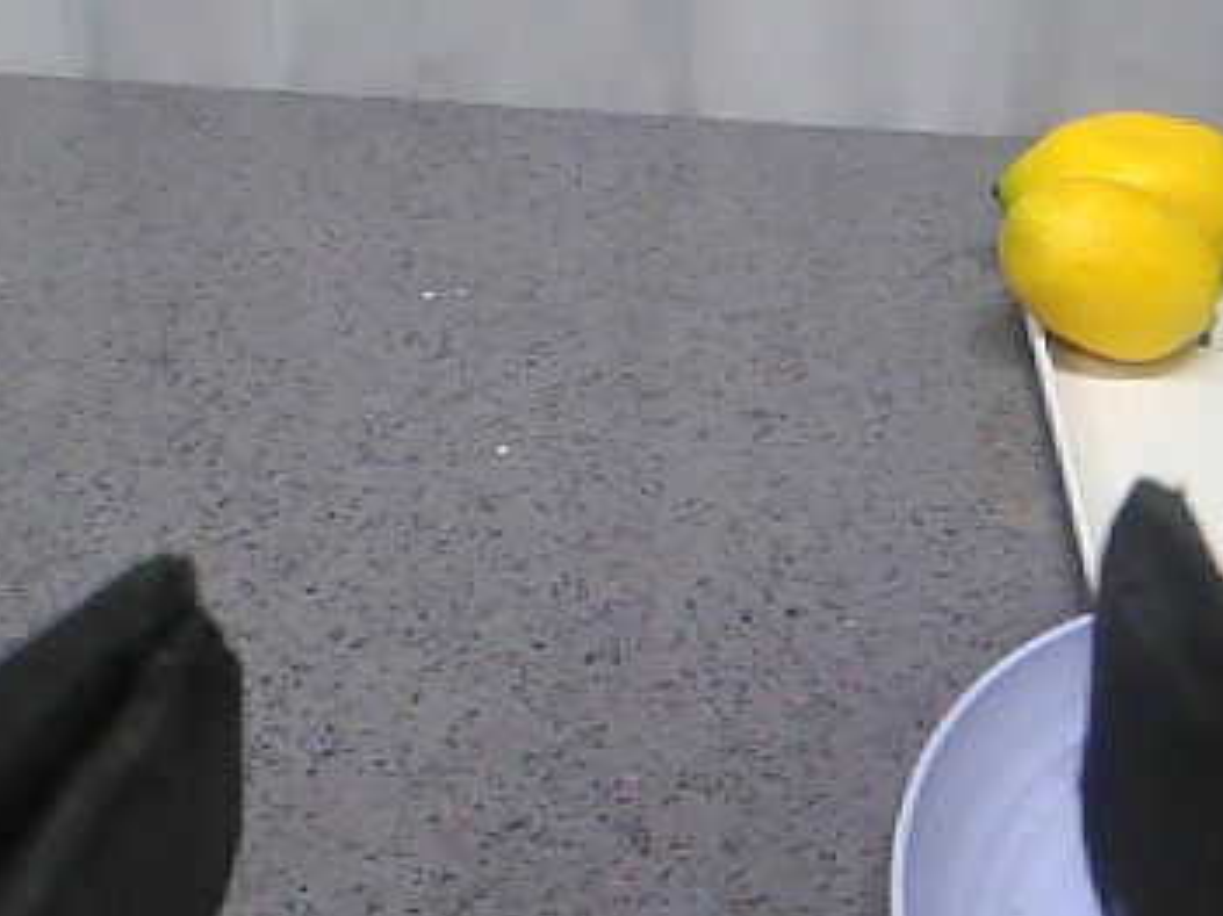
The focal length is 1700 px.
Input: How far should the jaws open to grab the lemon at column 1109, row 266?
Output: 0.07m
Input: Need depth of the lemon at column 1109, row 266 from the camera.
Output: 0.54m
